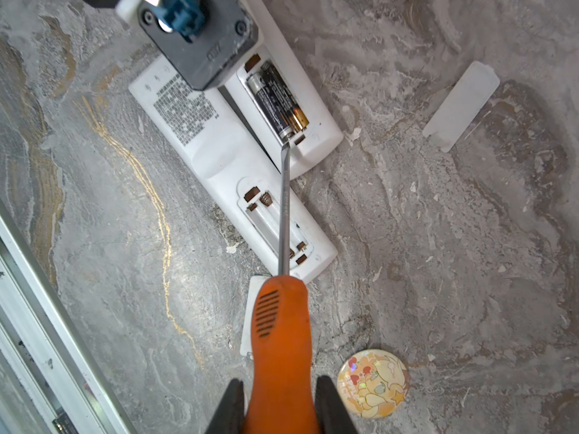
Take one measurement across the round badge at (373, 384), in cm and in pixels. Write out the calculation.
Actual size ≈ 5.5 cm
Opposite edges: (349, 359), (396, 407)
Size in pixels = √((396 - 349)² + (407 - 359)²) = 67 px
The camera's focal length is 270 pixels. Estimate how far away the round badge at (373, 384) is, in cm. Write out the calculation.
Distance = focal length · actual size / size in pixels = 270 · 5.5 / 67 = 22.2 cm
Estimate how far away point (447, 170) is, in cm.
20.8
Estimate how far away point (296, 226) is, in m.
0.193
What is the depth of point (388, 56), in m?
0.200
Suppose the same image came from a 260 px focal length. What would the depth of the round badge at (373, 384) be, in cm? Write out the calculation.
Distance = focal length · actual size / size in pixels = 260 · 5.5 / 67 = 21.3 cm
